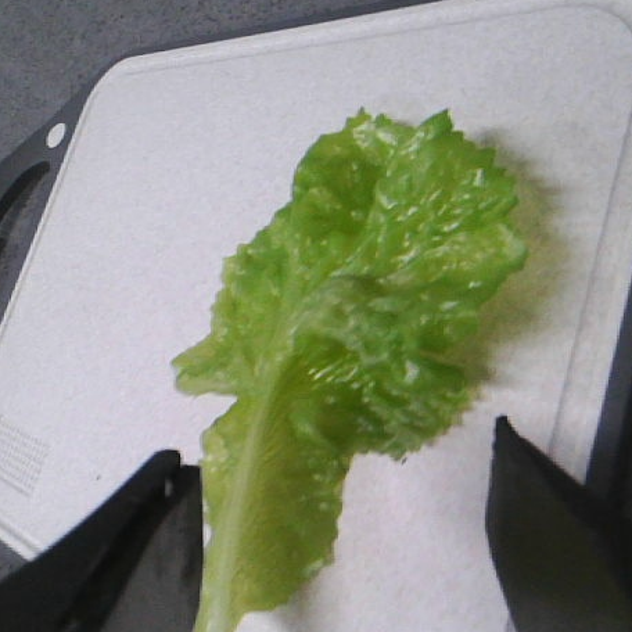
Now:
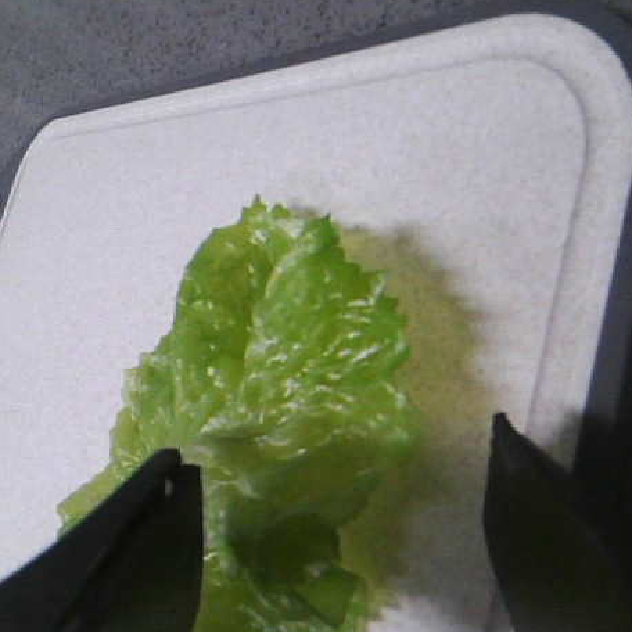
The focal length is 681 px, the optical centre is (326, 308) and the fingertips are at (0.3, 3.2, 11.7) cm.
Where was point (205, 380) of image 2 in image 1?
[320, 249]
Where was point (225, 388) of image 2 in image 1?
[337, 254]
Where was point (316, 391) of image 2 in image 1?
[432, 240]
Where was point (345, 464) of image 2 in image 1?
[457, 285]
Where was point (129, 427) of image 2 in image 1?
[230, 302]
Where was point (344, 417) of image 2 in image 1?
[456, 256]
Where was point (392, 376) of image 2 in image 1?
[503, 218]
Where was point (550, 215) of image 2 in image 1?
[613, 117]
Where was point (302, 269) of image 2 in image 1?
[425, 149]
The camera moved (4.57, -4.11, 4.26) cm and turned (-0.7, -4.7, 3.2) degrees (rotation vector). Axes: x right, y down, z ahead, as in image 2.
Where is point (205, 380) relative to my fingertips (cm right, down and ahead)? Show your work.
Match in image 1: (320, 249)
Lens distortion: small
Without the rotation = (320, 249) rotated by (0.7, 4.7, -3.2) degrees = (372, 239)
Shift in x = 372 − 205 = 167 px
Pixels from centre = 372 − 326 = 46 px
Depth = (focal length × move right − pixels from centre × move ahead) / shift = (681 × 4.57 − 46 × 4.26) / 167 = (3112.17 − 195.96) / 167 = 2916.21 / 167 = 17.5 cm
Right of the camera = (x − centre x) × depth / focal length = (205 − 326) × 17.5 / 681 = -3.1 cm
Down from the camera = (y − centre y) × depth / focal length = (380 − 308) × 17.5 / 681 = 1.9 cm
Offset = (right, down, depth) − fingertips = (-3.1, 1.9, 17.5) − (0.3, 3.2, 11.7) = (-3.4, -1.3, 5.8) cm
Would closing now pinch that exact spot? no
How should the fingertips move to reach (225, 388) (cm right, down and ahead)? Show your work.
Match in image 1: (337, 254)
Lens distortion: small
Without the rotation = (337, 254) rotated by (0.7, 4.7, -3.2) degrees = (390, 243)
Shift in x = 390 − 225 = 165 px
Pixels from centre = 390 − 326 = 64 px
Depth = (focal length × move right − pixels from centre × move ahead) / shift = (681 × 4.57 − 64 × 4.26) / 165 = (3112.17 − 272.64) / 165 = 2839.53 / 165 = 17.2 cm
Right of the camera = (x − centre x) × depth / focal length = (225 − 326) × 17.2 / 681 = -2.6 cm
Down from the camera = (y − centre y) × depth / focal length = (388 − 308) × 17.2 / 681 = 2.0 cm
Offset = (right, down, depth) − fingertips = (-2.6, 2.0, 17.2) − (0.3, 3.2, 11.7) = (-2.9, -1.2, 5.5) cm
Would closing now pinch that exact spot? no
